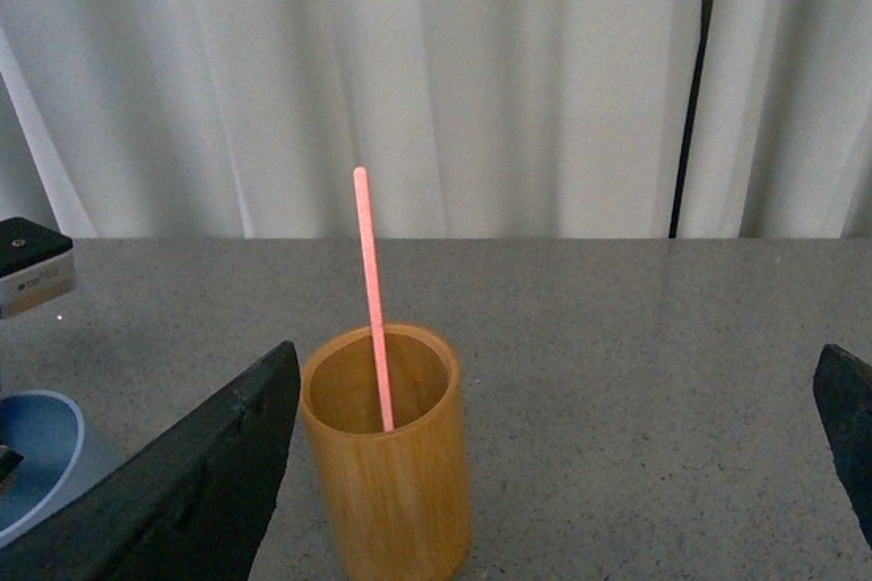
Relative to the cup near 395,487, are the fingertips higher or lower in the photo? Higher.
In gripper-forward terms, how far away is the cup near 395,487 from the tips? Approx. 110mm.
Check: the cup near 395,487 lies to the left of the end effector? Yes.
